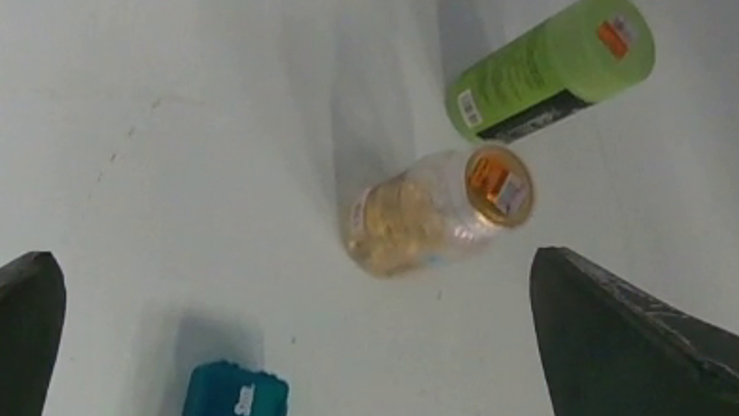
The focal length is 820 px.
[request] would the green bottle seen at (583,55) be more than 83 mm across
Answer yes or no.
[reply] No
[request] how long is the green bottle seen at (583,55)
Tell me briefly.
[reply] Roughly 113 mm.
